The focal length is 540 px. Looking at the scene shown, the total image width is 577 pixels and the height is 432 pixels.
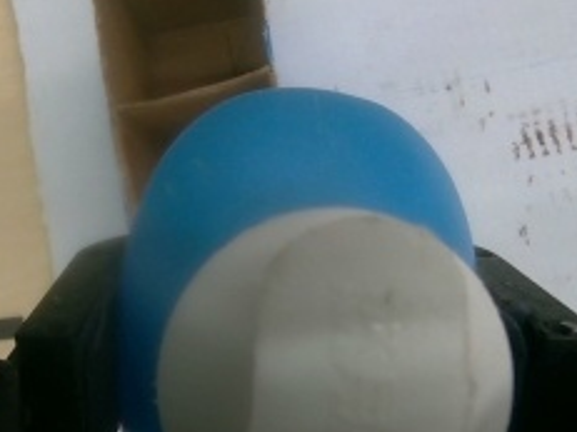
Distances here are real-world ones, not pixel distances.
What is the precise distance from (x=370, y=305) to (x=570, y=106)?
48.6 cm

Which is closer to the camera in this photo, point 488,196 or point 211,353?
point 211,353

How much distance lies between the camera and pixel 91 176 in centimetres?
48.0

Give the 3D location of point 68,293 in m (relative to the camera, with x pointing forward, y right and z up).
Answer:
(0.081, -0.034, -0.012)

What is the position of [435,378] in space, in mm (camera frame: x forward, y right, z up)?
(63, 16, -18)

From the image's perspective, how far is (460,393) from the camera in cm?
6.3

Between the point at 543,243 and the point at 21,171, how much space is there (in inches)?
18.56

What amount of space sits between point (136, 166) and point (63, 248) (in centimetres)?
19.9

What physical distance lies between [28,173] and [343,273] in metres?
0.496

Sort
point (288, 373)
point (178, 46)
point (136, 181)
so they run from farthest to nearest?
point (178, 46)
point (136, 181)
point (288, 373)

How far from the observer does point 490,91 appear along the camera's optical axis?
48.2cm

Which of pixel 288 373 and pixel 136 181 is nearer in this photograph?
pixel 288 373

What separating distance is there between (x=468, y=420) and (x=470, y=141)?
448 millimetres

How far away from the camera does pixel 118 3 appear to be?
374 millimetres

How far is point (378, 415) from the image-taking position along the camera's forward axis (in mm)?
61

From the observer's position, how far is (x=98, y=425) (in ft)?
0.247

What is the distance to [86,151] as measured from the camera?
0.480 metres

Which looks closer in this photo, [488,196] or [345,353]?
[345,353]

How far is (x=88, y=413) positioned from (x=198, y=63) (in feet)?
1.415

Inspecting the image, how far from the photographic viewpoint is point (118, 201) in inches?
18.89

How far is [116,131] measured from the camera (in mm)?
313

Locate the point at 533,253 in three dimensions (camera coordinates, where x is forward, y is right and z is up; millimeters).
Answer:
(483, 205, -32)

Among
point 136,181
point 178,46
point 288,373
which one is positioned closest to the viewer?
point 288,373
